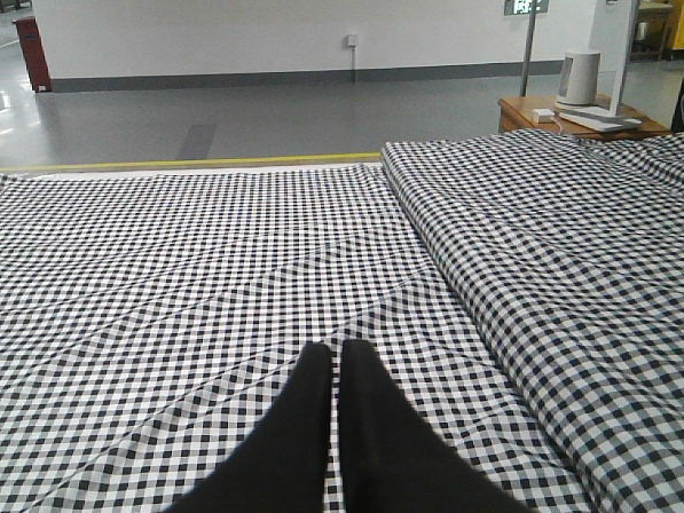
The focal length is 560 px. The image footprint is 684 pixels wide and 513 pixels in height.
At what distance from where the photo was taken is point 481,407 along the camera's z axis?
724mm

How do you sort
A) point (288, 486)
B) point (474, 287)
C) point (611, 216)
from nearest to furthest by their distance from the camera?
point (288, 486) → point (474, 287) → point (611, 216)

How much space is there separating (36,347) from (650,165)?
1.311 m

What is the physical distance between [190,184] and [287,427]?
4.631 feet

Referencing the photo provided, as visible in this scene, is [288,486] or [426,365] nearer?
[288,486]

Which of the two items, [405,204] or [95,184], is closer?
[405,204]

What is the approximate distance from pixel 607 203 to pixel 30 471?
99.8cm

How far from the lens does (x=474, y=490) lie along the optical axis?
6.9 cm

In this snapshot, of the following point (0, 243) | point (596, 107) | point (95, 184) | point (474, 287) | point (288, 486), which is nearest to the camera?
point (288, 486)

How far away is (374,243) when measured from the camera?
1116 millimetres

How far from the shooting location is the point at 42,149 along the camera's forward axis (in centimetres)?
345.2

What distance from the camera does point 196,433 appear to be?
2.283 feet

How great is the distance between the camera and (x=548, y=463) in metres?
0.640

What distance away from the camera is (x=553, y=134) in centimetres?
143.0

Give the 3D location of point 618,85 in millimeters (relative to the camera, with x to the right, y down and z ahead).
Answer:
(866, -539, 1786)

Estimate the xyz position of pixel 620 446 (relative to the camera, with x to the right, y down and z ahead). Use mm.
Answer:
(275, 187, 574)

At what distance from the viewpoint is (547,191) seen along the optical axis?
1121 millimetres

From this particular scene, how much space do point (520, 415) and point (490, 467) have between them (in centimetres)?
9.2

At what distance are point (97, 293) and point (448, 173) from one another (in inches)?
29.76

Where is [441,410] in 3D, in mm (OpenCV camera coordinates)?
(125, 193, 721)

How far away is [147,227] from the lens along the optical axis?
121.0cm

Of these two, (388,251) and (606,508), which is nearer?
(606,508)

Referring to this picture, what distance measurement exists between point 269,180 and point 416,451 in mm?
1397
